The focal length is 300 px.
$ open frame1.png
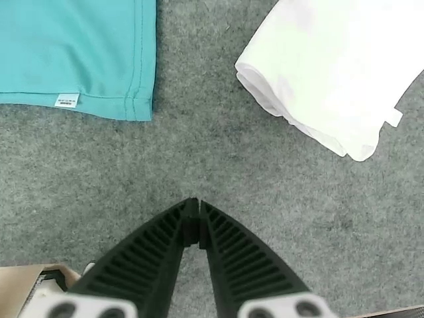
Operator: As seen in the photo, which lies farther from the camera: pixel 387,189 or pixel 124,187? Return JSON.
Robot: {"value": "pixel 387,189"}
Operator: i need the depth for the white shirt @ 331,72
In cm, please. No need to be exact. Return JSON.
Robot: {"value_cm": 25}
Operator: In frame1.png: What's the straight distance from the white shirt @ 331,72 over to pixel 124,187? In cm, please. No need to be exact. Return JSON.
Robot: {"value_cm": 20}
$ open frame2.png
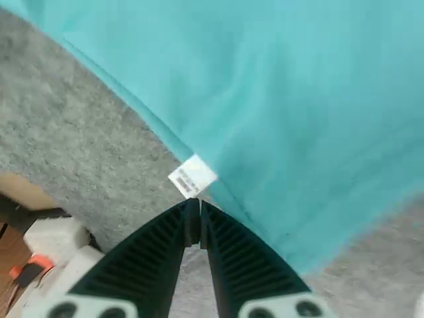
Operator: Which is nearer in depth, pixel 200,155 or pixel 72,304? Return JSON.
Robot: {"value": "pixel 72,304"}
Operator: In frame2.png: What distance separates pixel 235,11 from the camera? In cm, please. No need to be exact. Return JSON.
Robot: {"value_cm": 10}
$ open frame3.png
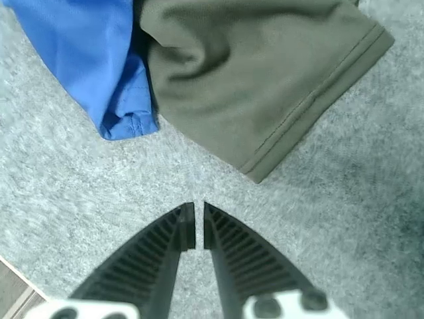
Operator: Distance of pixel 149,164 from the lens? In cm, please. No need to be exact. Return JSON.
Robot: {"value_cm": 24}
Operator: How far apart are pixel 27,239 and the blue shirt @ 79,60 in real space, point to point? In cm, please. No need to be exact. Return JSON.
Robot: {"value_cm": 15}
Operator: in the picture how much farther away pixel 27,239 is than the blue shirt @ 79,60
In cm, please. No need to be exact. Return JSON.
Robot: {"value_cm": 4}
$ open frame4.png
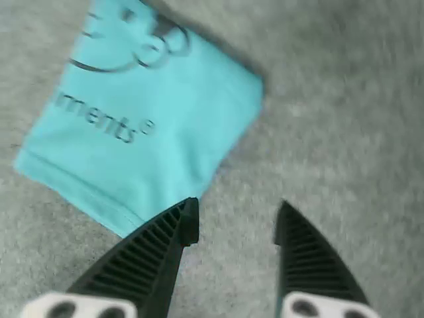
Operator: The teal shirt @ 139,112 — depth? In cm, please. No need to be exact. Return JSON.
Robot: {"value_cm": 24}
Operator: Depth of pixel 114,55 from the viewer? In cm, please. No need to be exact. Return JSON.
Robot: {"value_cm": 24}
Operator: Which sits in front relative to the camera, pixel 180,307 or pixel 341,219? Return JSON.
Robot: {"value": "pixel 341,219"}
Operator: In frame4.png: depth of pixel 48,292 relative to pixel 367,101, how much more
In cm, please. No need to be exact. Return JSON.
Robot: {"value_cm": 8}
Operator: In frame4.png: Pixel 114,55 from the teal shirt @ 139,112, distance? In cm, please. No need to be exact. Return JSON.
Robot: {"value_cm": 5}
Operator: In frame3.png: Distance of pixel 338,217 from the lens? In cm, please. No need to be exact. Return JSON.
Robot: {"value_cm": 23}
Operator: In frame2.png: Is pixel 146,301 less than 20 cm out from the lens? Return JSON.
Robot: {"value": true}
